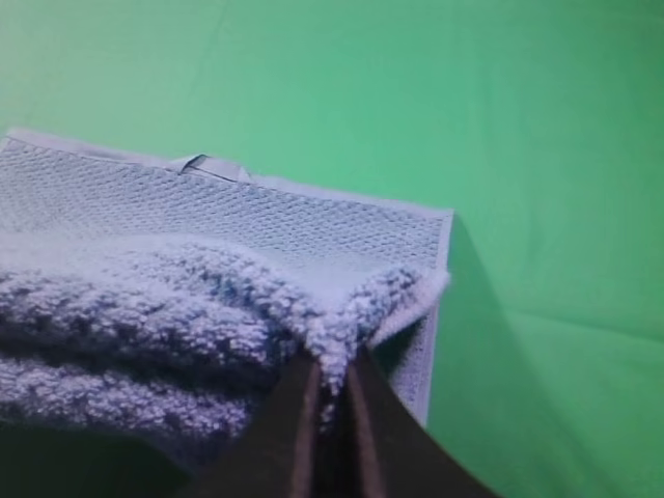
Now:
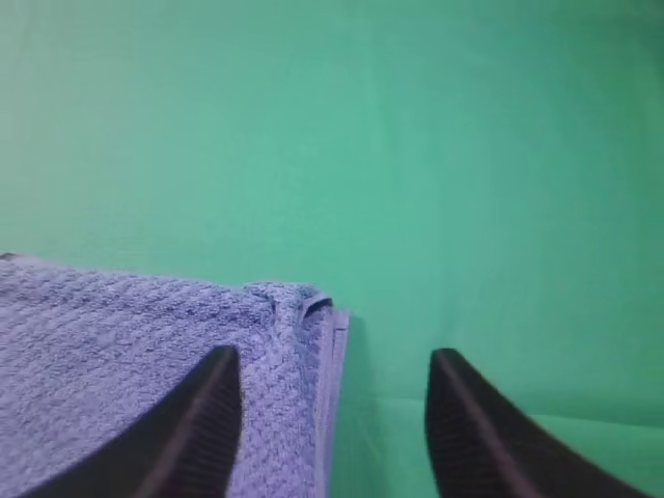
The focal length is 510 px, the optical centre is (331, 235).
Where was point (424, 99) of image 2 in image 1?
[510, 83]
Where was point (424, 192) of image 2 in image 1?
[505, 156]
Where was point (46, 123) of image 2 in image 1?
[204, 88]
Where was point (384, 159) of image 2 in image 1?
[471, 128]
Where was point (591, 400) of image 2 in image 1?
[649, 337]
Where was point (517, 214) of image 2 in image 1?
[588, 179]
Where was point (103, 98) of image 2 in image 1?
[248, 71]
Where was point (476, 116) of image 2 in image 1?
[556, 99]
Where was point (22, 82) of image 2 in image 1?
[188, 57]
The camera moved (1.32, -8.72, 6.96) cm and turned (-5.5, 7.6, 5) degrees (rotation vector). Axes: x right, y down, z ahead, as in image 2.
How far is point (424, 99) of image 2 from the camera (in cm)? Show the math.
Same point in image 1: (510, 83)
Lens distortion: small
With the camera's turn undone = (510, 83) rotated by (5.5, -7.6, -5) degrees = (426, 22)
Parallax in y = 22 − 99 = -77 px
Pixels from centre = 22 − 235 = -213 px
Depth = (focal length × move down − pixels from centre × move ahead) ÷ parallax = (510 × (-8.72) − (-213) × 6.96) ÷ (-77) = (-4447.2 − (-1482.48)) ÷ (-77) = -2964.72 ÷ (-77) = 38.5 cm
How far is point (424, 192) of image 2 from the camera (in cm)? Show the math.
Same point in image 1: (505, 156)
Lens distortion: small
With the camera's turn undone = (505, 156) rotated by (5.5, -7.6, -5) degrees = (426, 97)
Parallax in y = 97 − 192 = -95 px
Pixels from centre = 97 − 235 = -138 px
Depth = (focal length × move down − pixels from centre × move ahead) ÷ parallax = (510 × (-8.72) − (-138) × 6.96) ÷ (-95) = (-4447.2 − (-960.48)) ÷ (-95) = -3486.72 ÷ (-95) = 36.7 cm
